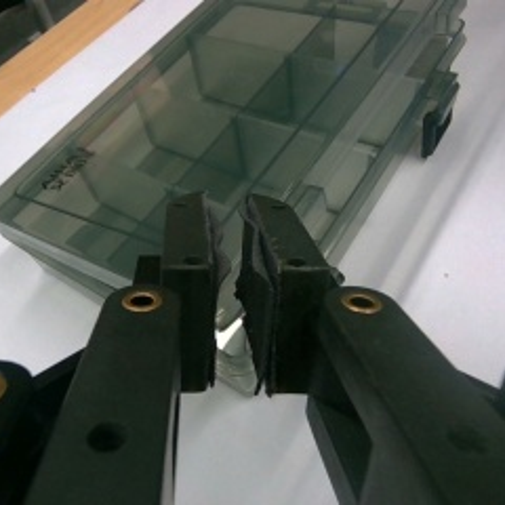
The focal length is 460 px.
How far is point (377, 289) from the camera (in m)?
0.188
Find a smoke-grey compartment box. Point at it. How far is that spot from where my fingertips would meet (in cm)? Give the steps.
Where the fingertips would meet: at (213, 232), depth ≈ 10.8 cm
Smoke-grey compartment box: at (280, 97), depth ≈ 22.9 cm
Ahead = object depth - fingertip depth = 22.9 - 10.8 = 12.1 cm
Right of the fingertips ≈ 3.9 cm
Down from the fingertips ≈ -7.3 cm
Distance = √(ahead² + right² + down²) = √(12.1² + 3.9² + (-7.3)²) = 14.7 cm
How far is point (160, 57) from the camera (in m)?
0.245
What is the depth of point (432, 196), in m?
0.209
